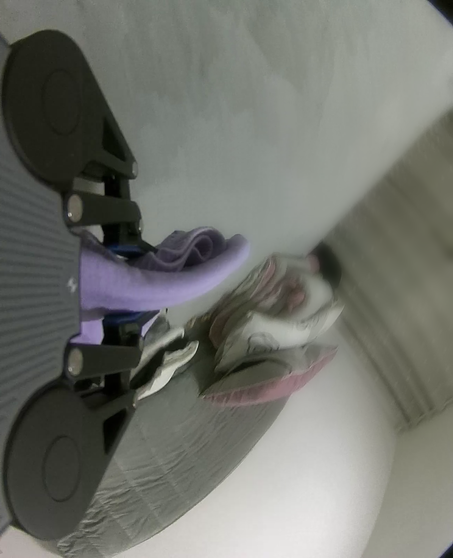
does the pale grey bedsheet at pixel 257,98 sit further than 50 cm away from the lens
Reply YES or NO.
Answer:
NO
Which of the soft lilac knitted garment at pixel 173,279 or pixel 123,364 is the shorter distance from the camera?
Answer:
pixel 123,364
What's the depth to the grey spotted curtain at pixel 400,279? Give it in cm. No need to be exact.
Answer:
195 cm
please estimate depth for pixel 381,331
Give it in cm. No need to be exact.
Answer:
213 cm
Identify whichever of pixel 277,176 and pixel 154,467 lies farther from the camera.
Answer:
pixel 154,467
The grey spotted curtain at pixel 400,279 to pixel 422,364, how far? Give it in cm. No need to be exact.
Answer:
93 cm
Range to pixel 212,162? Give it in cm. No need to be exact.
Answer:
34 cm
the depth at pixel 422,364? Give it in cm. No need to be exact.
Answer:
188 cm
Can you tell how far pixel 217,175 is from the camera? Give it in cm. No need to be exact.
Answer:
38 cm
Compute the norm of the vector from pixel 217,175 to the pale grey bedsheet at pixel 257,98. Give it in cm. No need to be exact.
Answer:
14 cm
